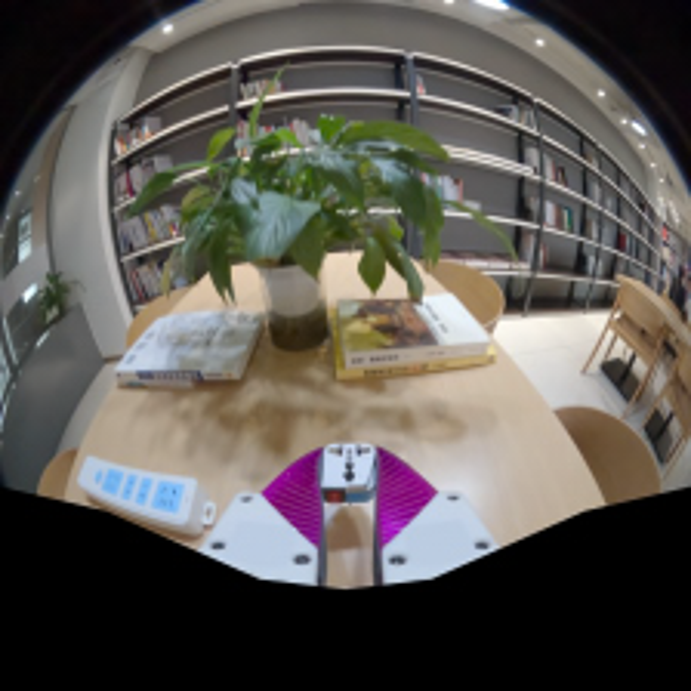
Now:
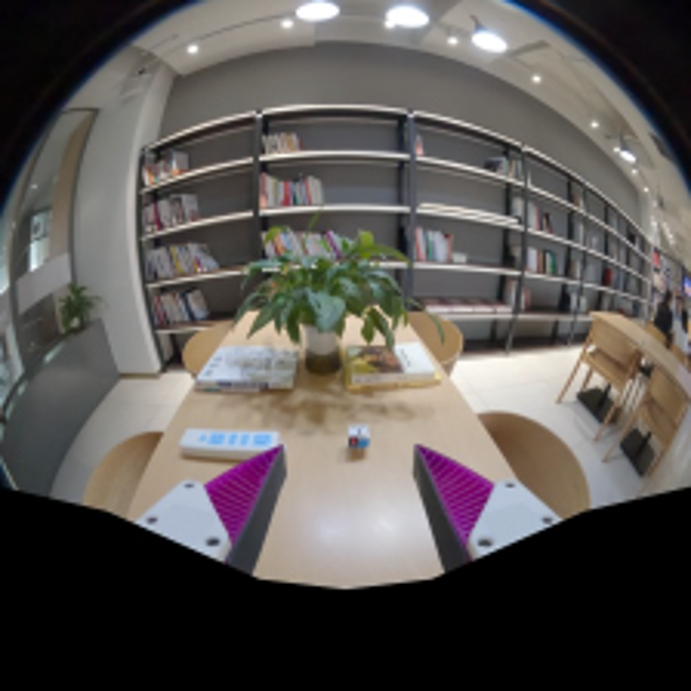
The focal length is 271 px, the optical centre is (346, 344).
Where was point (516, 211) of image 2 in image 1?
[530, 161]
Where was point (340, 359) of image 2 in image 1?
[327, 323]
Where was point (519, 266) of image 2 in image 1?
[537, 219]
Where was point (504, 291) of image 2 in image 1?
[520, 246]
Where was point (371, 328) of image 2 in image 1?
[380, 263]
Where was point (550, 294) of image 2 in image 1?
[567, 253]
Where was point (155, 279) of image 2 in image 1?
[130, 250]
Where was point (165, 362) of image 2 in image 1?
hidden
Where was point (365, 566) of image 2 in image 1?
out of view
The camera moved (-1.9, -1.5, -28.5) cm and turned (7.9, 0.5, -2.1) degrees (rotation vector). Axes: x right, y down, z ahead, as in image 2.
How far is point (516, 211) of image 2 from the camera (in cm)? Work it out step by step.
In image 1: (530, 161)
Lens distortion: too large to triangulate
Depth by eye ≈ 176.5 cm
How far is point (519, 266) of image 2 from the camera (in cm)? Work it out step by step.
In image 1: (537, 219)
Lens distortion: too large to triangulate
Depth by eye ≈ 194.4 cm
